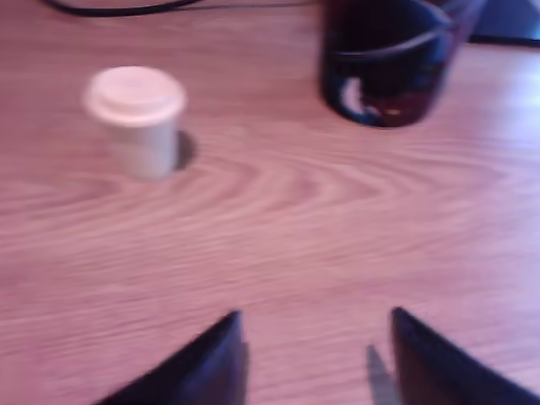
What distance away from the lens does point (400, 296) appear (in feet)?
0.61

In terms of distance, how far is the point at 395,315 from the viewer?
0.407 ft

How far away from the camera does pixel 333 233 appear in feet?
0.68

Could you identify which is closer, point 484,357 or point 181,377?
point 181,377

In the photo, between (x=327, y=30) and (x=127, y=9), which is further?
(x=127, y=9)

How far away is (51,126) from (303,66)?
0.15 meters

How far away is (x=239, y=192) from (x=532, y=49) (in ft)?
0.89

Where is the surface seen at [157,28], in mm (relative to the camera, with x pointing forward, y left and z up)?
(330, 75, 117)

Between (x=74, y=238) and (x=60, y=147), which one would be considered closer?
(x=74, y=238)

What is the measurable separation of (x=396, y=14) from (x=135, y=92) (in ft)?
0.40

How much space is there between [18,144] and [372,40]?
17.7 cm

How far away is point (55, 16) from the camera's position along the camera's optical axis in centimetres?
33.0

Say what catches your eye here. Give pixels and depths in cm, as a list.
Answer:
- table [294, 236]: 20.5 cm
- coffee cup [396, 47]: 23.2 cm

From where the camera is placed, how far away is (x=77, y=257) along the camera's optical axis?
18.9 centimetres

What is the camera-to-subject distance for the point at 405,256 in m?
0.20

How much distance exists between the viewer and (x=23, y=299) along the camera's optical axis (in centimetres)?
17.4

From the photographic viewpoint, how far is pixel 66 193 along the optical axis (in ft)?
0.70

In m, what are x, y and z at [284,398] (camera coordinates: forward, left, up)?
(0.154, -0.005, -0.064)
